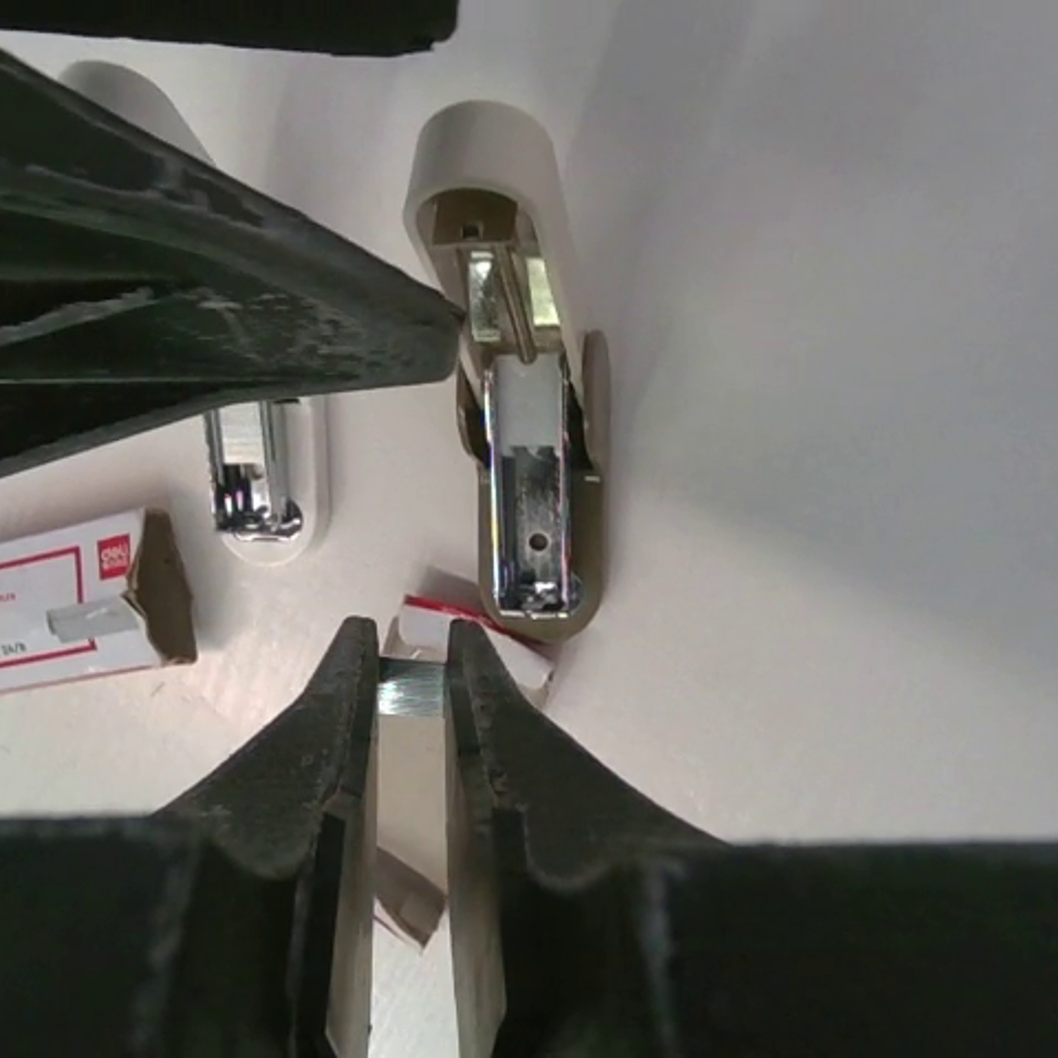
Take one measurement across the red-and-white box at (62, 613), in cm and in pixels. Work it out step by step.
True size ≈ 3.6 cm
Edges: (50, 534), (73, 677)
Apparent size = √((73 - 50)² + (677 - 534)²) = 145 px
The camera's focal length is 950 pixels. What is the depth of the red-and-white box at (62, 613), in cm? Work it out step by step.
Depth = focal length · true size / apparent size = 950 · 3.6 / 145 = 23.6 cm
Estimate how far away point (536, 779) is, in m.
0.085
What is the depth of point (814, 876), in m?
0.033
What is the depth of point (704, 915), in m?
0.032
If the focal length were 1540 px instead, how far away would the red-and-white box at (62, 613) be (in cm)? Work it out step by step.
Depth = focal length · true size / apparent size = 1540 · 3.6 / 145 = 38.2 cm
